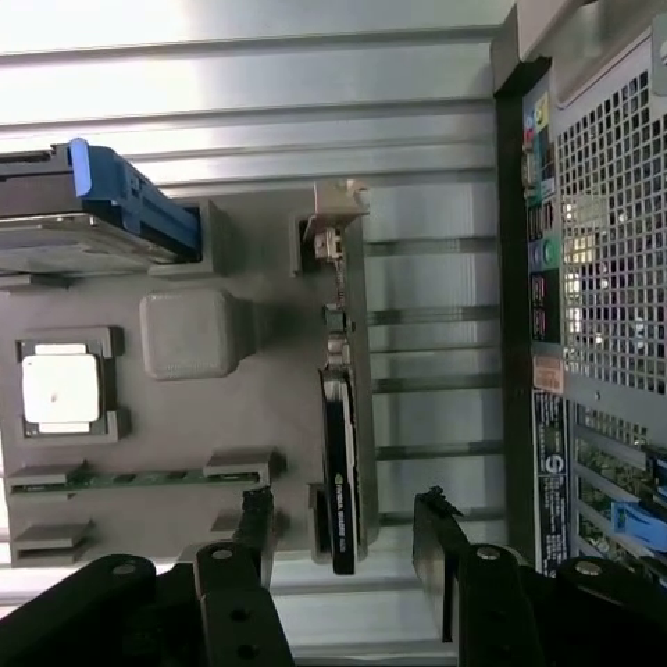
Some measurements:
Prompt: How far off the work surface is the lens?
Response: The camera is 32.0 cm above the work surface.

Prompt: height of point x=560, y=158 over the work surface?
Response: Point x=560, y=158 is 5.9 cm above the work surface.

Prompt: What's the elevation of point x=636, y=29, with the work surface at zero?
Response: Point x=636, y=29 is 12.7 cm above the work surface.

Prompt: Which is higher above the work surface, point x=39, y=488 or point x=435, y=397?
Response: Of point x=39, y=488 and point x=435, y=397, point x=39, y=488 is higher.

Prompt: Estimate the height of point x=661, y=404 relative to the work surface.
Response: Measured up from the work surface, point x=661, y=404 is at 13.5 cm.

